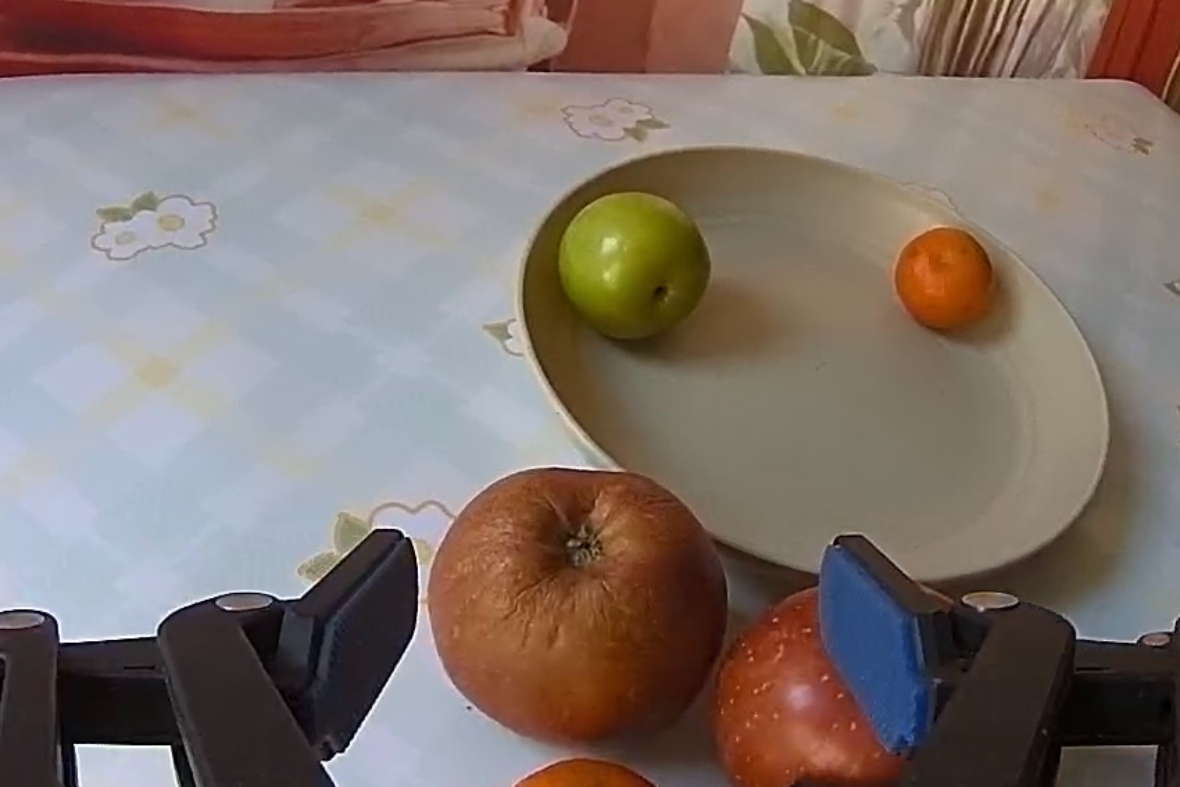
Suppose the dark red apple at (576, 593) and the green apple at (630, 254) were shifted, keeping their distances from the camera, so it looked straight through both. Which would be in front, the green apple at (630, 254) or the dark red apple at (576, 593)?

the dark red apple

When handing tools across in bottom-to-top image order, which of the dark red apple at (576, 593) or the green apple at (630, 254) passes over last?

the green apple

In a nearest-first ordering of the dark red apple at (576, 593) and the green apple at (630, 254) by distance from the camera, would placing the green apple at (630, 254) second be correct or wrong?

correct

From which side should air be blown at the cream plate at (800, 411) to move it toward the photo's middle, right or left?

right

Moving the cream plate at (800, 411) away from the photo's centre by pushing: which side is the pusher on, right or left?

left

